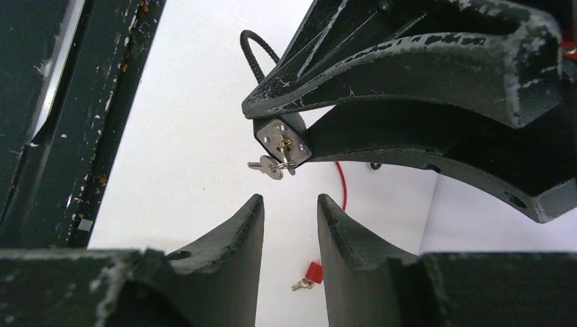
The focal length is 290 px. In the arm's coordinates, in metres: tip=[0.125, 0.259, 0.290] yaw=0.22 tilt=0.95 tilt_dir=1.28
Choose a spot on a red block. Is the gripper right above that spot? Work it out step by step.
Red block: at (313, 276)
Spot straight below the gripper: (172, 161)
Offset right in the image: about 0.228 m
Offset up in the image: about -0.221 m
Image right, in the arm's axes = (cos(yaw), sin(yaw)) = (cos(0.22), sin(0.22)) = (0.976, 0.218)
Image up, in the arm's axes = (-sin(yaw), cos(yaw)) = (-0.218, 0.976)
Move = offset right * image right + offset up * image up = 0.228 * (0.976, 0.218) + (-0.221) * (-0.218, 0.976) = (0.271, -0.166) m
New position = tip + move = (0.125, 0.259) + (0.271, -0.166) = (0.396, 0.093) m
Distance to move = sqrt(0.271^2 + (-0.166)^2) = 0.318 m
Lined up (within 0.02 m)? 0.318 >= 0.02, so no
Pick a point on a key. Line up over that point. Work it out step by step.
Key: at (263, 166)
Spot straight below the gripper: (172, 161)
Offset right in the image: about -0.008 m, ignoring height (the point only appears right of the landing spot because of the viewpoint)
Offset up in the image: about 0.016 m
Image right, in the arm's axes = (cos(yaw), sin(yaw)) = (cos(0.22), sin(0.22)) = (0.976, 0.218)
Image up, in the arm's axes = (-sin(yaw), cos(yaw)) = (-0.218, 0.976)
Move = offset right * image right + offset up * image up = -0.008 * (0.976, 0.218) + 0.016 * (-0.218, 0.976) = (-0.011, 0.014) m
New position = tip + move = (0.125, 0.259) + (-0.011, 0.014) = (0.114, 0.273) m
Distance to move = sqrt((-0.011)^2 + 0.014^2) = 0.018 m
Already lined up (within 0.02 m)? 0.018 < 0.02, so yes
